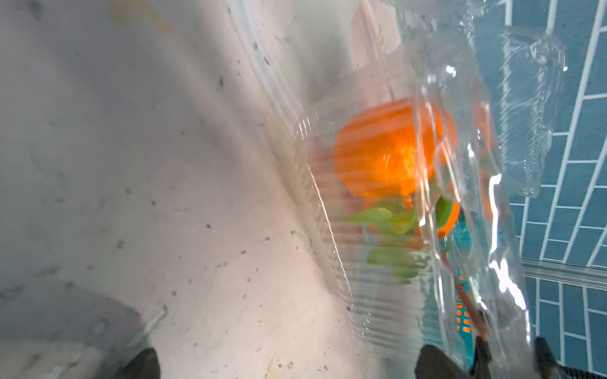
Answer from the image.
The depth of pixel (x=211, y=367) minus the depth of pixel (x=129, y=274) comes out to 0.029 metres.
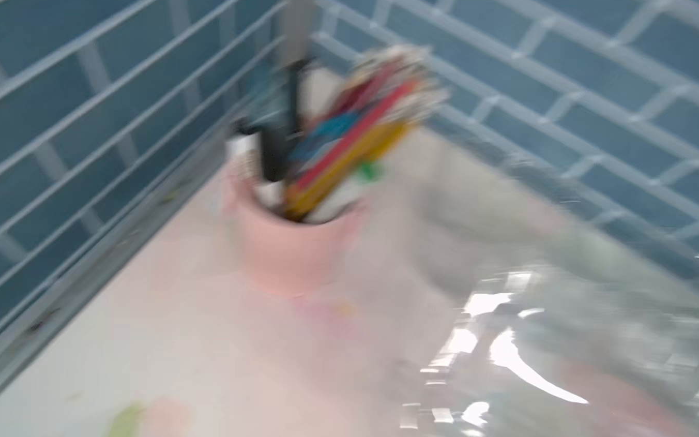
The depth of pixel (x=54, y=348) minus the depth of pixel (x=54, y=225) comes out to -0.054 metres.
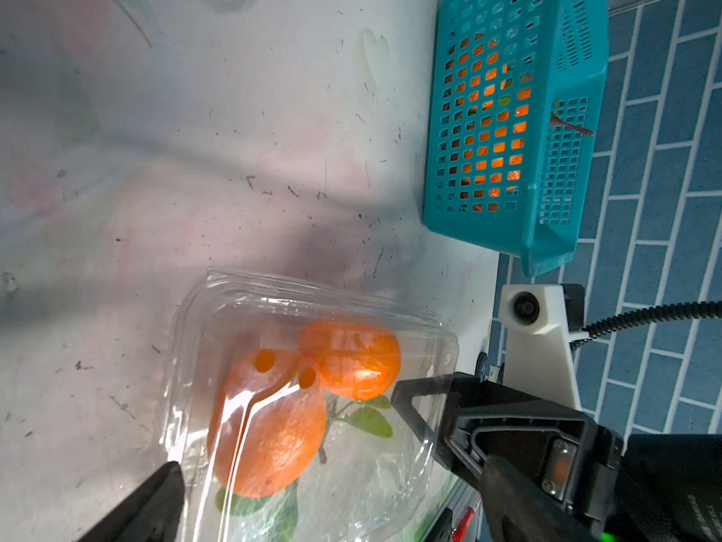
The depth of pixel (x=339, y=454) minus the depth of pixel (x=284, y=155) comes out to 0.068 metres.
